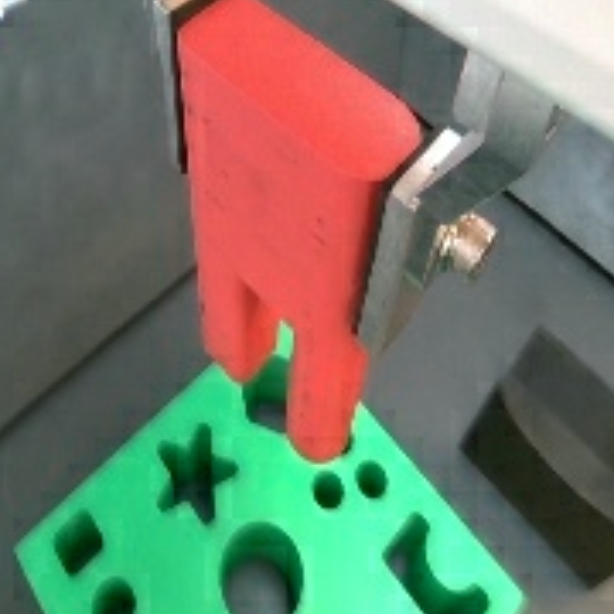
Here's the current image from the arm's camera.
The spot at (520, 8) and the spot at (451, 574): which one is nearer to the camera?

spot at (520, 8)

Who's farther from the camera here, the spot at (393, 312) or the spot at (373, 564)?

spot at (373, 564)

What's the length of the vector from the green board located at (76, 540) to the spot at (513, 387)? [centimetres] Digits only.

36.3

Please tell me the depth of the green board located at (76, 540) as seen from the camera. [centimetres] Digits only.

33.8

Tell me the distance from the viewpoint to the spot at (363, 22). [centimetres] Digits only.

66.4

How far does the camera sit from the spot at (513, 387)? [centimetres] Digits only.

47.7

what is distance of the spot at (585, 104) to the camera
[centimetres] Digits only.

7.2

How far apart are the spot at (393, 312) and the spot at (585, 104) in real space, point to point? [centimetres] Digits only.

6.6

